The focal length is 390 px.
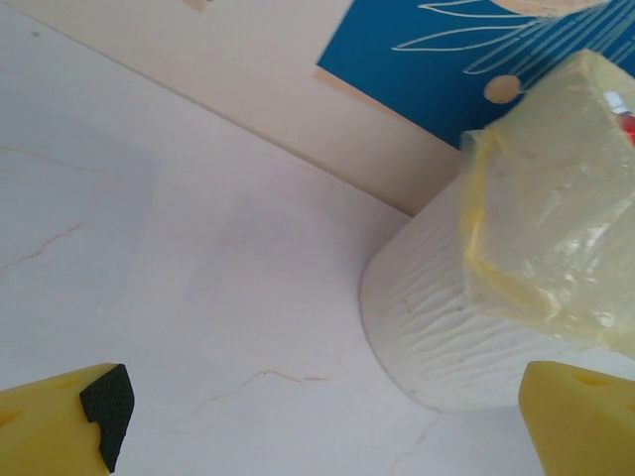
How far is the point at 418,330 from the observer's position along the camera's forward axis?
365 mm

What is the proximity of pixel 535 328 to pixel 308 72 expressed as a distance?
0.34m

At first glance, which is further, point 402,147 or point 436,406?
point 402,147

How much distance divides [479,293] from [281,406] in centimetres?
19.7

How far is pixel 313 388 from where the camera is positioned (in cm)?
37.0

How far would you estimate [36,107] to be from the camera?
14.90 inches

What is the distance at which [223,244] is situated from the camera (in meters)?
0.40

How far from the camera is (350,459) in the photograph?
352mm

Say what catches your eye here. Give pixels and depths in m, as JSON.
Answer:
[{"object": "yellowish liner", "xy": [557, 218], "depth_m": 0.241}, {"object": "bin", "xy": [446, 328], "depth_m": 0.337}]

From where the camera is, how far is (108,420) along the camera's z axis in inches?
3.36

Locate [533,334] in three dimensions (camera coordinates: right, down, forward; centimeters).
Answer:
(15.6, 7.1, 28.0)

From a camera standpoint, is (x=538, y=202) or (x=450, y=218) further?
(x=450, y=218)

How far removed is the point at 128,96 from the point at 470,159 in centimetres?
37.5

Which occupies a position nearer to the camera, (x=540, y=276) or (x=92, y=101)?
(x=540, y=276)

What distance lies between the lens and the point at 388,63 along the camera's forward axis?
1.372ft

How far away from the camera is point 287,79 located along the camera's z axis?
1.468ft

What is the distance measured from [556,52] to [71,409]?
1.562 feet

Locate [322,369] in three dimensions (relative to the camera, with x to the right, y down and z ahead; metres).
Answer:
(0.005, 0.131, 0.386)
